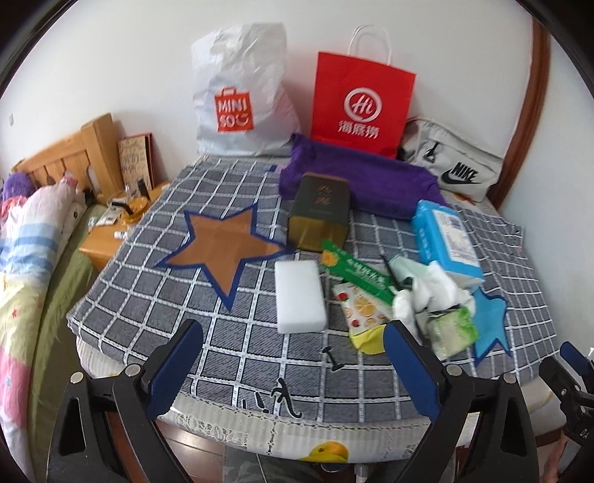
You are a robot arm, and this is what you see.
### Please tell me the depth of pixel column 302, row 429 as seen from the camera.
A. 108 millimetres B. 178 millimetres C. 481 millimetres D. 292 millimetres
B

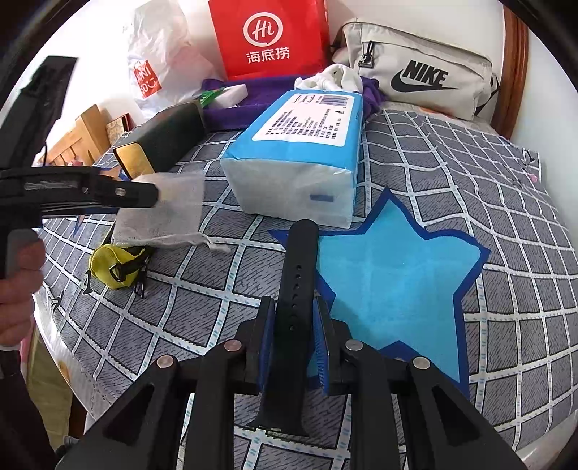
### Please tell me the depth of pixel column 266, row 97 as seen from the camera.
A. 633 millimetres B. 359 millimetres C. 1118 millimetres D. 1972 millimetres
B

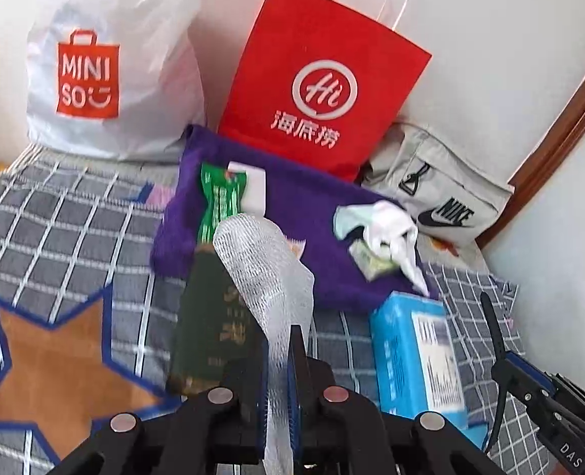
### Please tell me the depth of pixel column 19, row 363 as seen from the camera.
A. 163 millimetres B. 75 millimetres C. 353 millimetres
A

